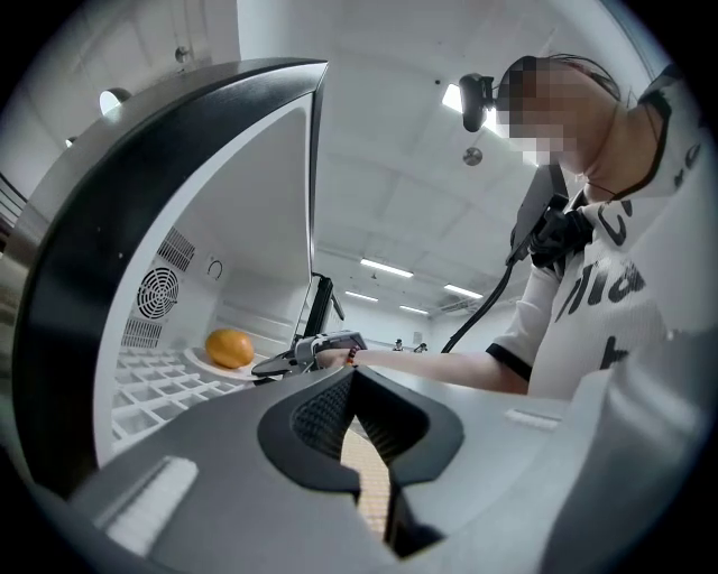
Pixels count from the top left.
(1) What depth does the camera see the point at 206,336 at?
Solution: 1.0 feet
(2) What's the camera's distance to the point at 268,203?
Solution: 0.5 feet
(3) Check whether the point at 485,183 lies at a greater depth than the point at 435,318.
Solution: No
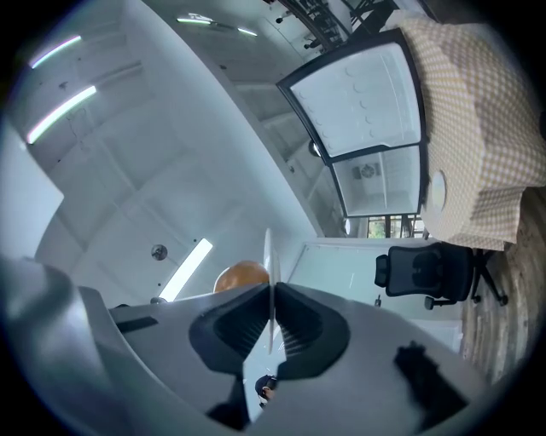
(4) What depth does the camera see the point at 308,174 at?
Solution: 13.4 feet
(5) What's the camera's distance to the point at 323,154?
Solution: 1.7 feet
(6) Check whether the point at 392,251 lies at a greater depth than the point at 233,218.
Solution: No
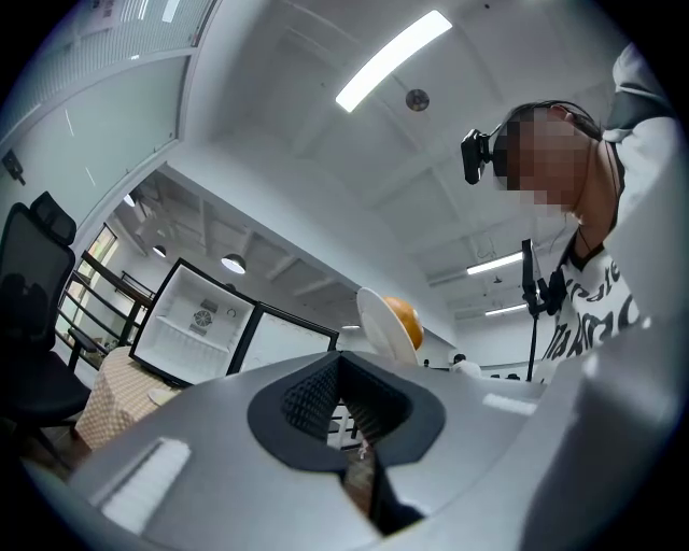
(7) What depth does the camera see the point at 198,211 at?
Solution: 9.2 feet
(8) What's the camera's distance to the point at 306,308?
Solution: 18.1 feet
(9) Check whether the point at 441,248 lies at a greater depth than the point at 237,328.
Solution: Yes
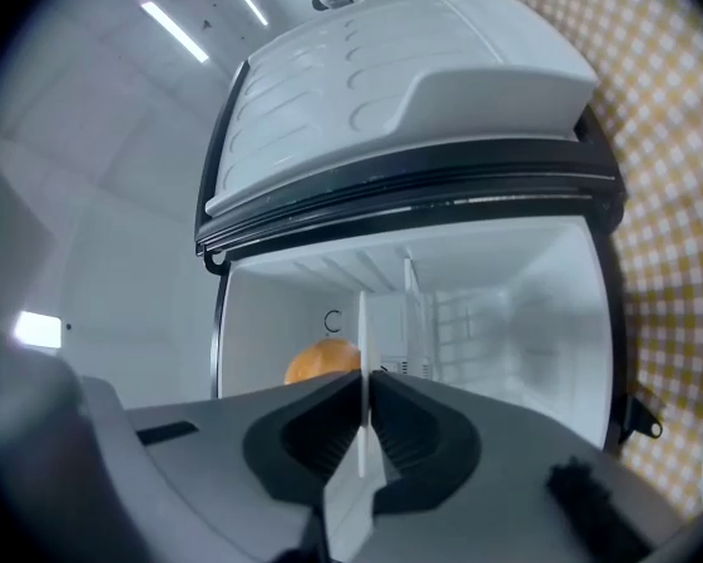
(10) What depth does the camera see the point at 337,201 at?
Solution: 0.4 feet
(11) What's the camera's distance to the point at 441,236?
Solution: 0.5 feet
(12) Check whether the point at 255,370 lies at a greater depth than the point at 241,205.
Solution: Yes
